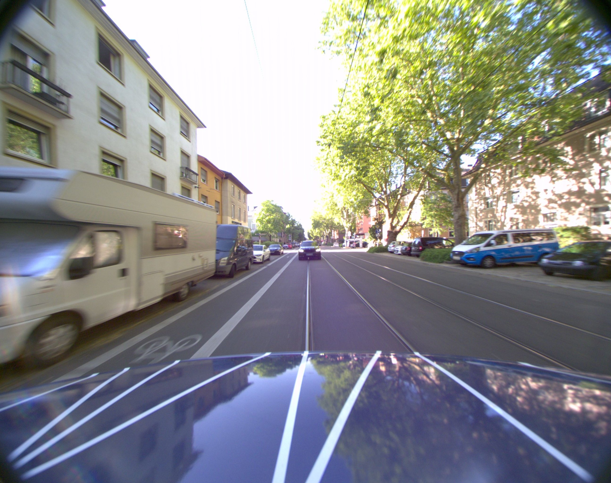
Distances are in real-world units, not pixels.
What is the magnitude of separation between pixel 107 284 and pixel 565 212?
3011 centimetres

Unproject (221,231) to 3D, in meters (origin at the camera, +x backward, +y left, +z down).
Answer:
(-11.17, 4.42, -0.65)

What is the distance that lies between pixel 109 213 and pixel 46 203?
0.90 m

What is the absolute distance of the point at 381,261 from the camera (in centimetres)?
1716

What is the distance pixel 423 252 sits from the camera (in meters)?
16.7

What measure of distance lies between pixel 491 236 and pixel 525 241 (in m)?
1.53

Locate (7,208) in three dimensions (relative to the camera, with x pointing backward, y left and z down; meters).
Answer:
(-2.67, 3.72, -0.44)

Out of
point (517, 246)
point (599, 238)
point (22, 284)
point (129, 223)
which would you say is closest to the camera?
point (22, 284)

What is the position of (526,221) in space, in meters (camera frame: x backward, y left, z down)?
(-22.04, -22.54, -2.28)

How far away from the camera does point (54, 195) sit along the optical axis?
2.78 metres

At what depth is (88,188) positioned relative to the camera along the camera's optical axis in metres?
3.24

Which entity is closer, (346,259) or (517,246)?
(517,246)

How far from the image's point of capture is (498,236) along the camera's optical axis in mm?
11410

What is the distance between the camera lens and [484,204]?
27190 mm

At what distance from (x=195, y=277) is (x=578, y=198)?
2852cm

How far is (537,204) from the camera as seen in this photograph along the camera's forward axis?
68.7ft

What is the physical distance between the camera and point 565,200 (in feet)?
61.0

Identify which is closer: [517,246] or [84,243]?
[84,243]

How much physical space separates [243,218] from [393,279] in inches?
1101

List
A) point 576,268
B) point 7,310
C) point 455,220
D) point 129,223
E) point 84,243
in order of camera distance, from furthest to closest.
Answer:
point 455,220 → point 576,268 → point 129,223 → point 84,243 → point 7,310

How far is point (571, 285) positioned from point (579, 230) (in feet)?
44.1

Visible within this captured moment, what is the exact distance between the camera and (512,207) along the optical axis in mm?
23406

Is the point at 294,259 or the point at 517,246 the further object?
the point at 294,259
